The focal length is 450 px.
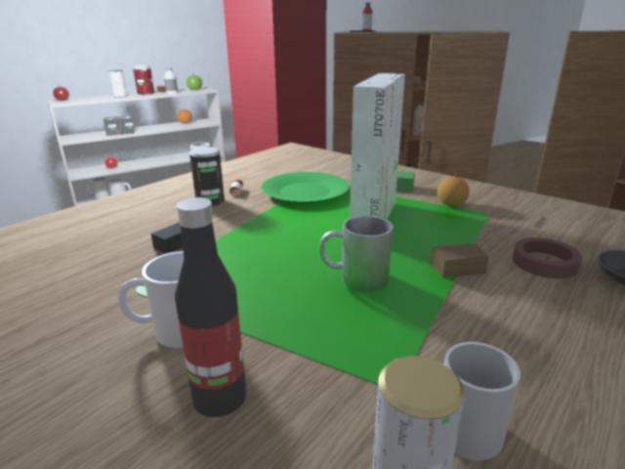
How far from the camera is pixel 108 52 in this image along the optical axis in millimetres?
2526

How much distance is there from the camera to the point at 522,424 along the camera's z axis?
46.3 cm

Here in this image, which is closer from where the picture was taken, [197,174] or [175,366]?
[175,366]

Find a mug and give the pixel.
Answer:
[481,403]

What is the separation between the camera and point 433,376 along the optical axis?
356 mm

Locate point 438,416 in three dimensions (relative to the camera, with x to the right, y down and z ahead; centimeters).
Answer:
(9.2, 13.2, 32.5)

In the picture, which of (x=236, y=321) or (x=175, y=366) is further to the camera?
(x=175, y=366)

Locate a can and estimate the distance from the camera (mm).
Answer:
[207, 175], 970 mm

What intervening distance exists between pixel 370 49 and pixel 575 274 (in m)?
1.99

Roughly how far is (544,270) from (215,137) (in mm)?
2099

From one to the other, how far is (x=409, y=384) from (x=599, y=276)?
0.54 meters

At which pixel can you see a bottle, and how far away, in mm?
(208, 316), 420 mm

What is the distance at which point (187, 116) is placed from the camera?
2.37 metres

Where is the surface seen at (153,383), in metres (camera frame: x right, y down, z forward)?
(-0.184, 0.173, 0.520)

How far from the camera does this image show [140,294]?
0.69 metres

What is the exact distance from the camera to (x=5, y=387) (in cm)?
51.7

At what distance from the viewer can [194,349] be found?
1.435ft

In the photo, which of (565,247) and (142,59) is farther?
(142,59)

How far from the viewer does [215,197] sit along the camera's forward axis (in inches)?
39.28

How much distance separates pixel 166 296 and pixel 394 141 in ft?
1.78
